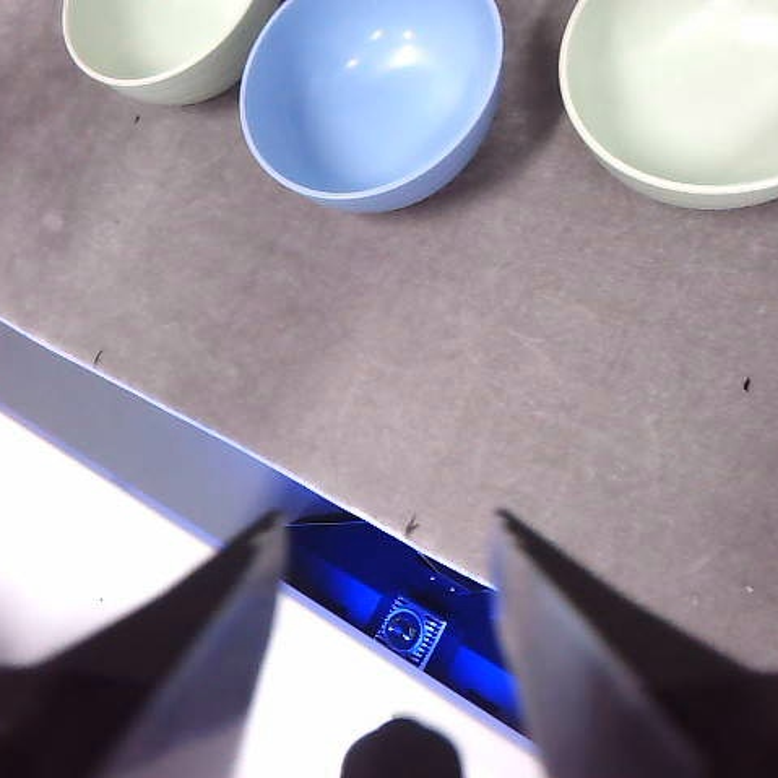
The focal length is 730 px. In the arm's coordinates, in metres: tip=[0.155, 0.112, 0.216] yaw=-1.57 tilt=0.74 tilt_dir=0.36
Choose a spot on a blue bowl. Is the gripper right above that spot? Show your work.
Blue bowl: at (367, 96)
Spot straight below the gripper: (525, 586)
Offset right in the image ≈ -0.076 m
Offset up in the image ≈ 0.267 m
Image right, in the arm's axes = (cos(yaw), sin(yaw)) = (cos(-1.57), sin(-1.57)) = (0.001, -1.000)
Image up, in the arm's axes = (-sin(yaw), cos(yaw)) = (1.000, 0.001)
Move = offset right × image right + offset up × image up = -0.076 × (0.001, -1.000) + 0.267 × (1.000, 0.001) = (0.267, 0.076) m
Target = tip + move = (0.155, 0.112) + (0.267, 0.076) = (0.422, 0.188) m
Distance to move = √(0.267² + 0.076²) = 0.278 m
Lined up (within 0.02 m)? 0.278 ≥ 0.02, so no
